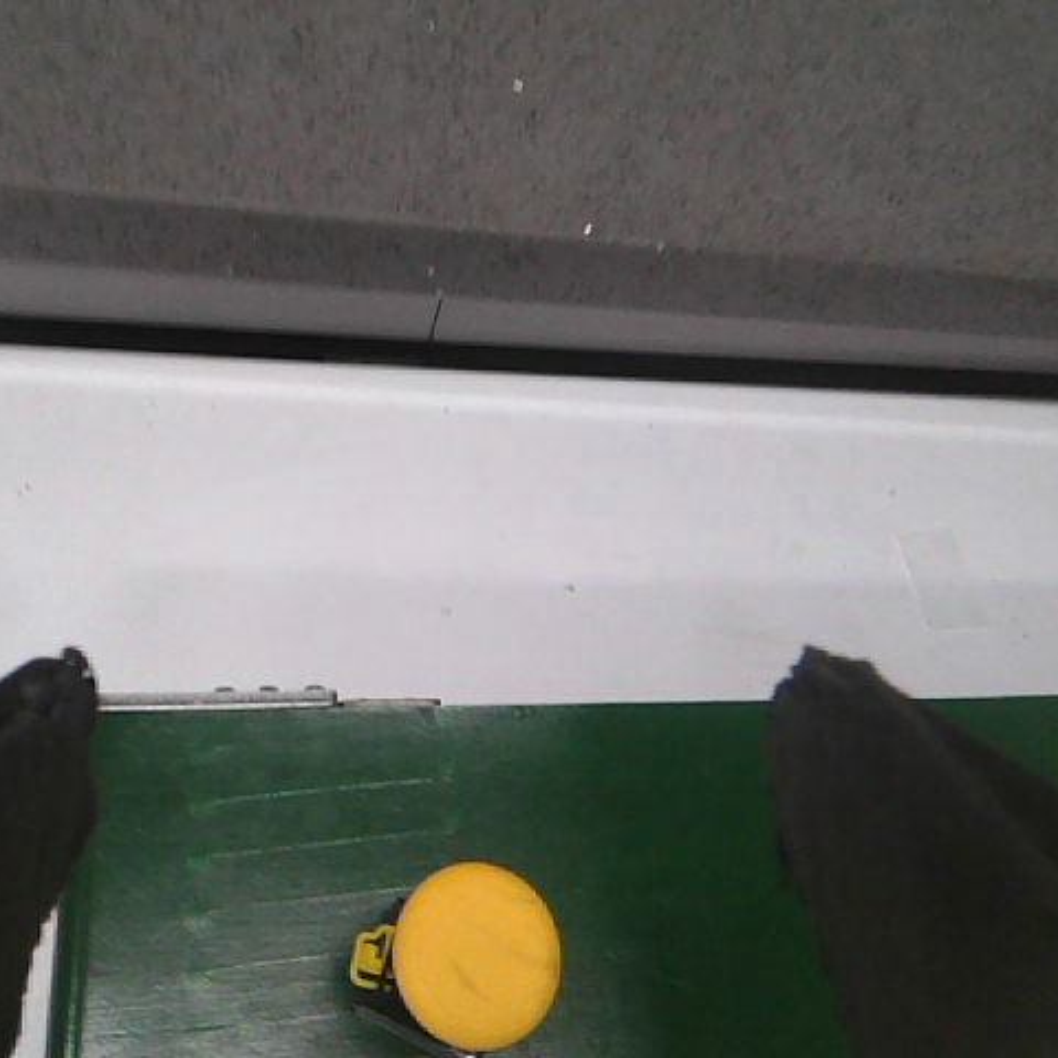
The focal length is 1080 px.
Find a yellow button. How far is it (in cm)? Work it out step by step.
Position in the image: (477, 935)
Edge pixels: (393, 956), (558, 956)
Apparent size = 558 - 393 = 165 px
Actual size ≈ 3.7 cm
Depth = focal length · actual size / apparent size = 1080 · 3.7 / 165 = 24.2 cm
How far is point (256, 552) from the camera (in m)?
0.430
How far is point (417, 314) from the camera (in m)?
0.471
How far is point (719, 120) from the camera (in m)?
0.448
